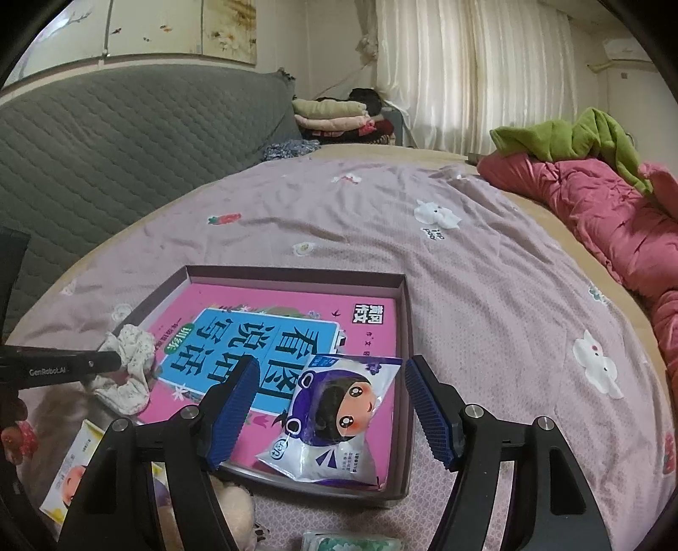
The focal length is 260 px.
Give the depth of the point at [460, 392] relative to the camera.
Around 18 cm.

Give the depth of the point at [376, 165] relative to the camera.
Around 80 cm.

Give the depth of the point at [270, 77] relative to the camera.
Around 119 cm.

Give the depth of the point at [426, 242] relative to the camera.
Around 37 cm.

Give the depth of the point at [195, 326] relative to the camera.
Around 26 cm.

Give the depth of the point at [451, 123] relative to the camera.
Around 200 cm.

